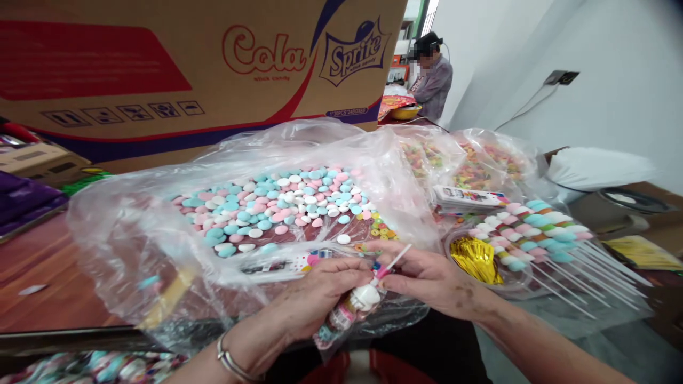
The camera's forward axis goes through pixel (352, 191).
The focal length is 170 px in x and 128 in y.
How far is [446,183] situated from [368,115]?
1.202 feet

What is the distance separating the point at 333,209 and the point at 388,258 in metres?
0.208

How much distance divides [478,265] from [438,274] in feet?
0.599

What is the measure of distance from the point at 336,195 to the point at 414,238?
204 millimetres

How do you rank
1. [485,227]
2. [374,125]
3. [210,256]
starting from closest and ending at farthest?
[210,256] → [485,227] → [374,125]

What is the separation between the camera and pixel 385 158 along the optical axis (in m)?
0.298

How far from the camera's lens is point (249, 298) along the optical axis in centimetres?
23.4

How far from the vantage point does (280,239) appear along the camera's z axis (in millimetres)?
330

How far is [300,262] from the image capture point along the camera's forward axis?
11.52 inches

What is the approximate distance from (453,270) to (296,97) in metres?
0.510

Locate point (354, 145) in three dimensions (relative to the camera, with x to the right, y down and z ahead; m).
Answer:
(0.005, -0.144, 0.395)

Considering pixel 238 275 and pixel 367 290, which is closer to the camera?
pixel 367 290

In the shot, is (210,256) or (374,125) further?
(374,125)

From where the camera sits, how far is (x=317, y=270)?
183mm

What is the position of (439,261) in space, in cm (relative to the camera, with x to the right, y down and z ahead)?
(9.3, 9.9, 17.9)

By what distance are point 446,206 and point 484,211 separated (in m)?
0.104

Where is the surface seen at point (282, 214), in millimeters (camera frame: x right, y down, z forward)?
(-146, 66, 352)

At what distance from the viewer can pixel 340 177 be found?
365 mm

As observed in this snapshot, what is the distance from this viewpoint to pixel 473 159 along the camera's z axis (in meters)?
0.493

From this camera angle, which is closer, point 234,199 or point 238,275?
point 238,275

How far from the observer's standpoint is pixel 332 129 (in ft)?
1.234

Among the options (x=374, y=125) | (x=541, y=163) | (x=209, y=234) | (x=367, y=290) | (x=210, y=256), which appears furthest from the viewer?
(x=374, y=125)

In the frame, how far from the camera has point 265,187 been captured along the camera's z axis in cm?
35.4
